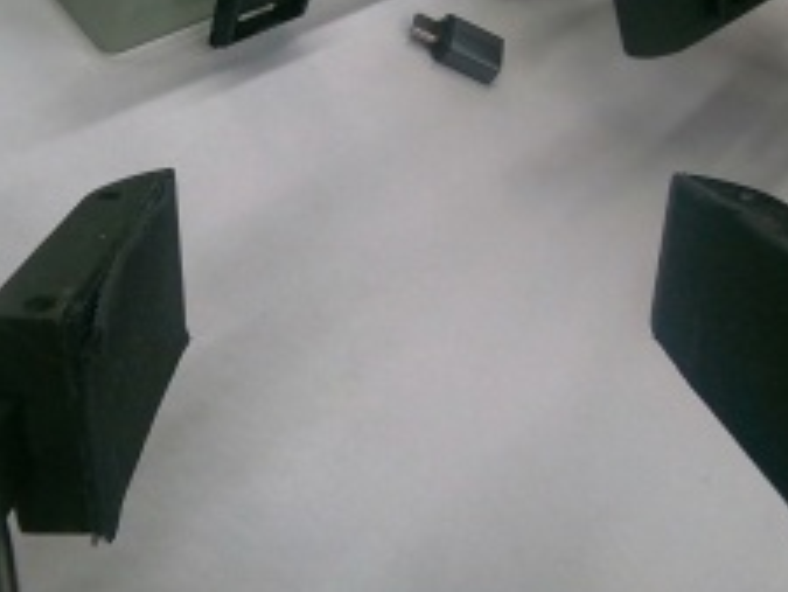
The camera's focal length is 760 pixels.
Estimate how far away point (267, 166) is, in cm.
17.3
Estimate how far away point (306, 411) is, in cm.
14.8
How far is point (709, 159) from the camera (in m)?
0.242
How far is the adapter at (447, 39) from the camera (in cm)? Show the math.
Real span ≈ 2.7 cm
Edge pixels: (412, 21), (499, 65)
Span in pixels = √((499 − 412)² + (65 − 21)²) = 97 px
Depth = focal length × real span / span in pixels = 760 × 2.7 / 97 = 21.2 cm
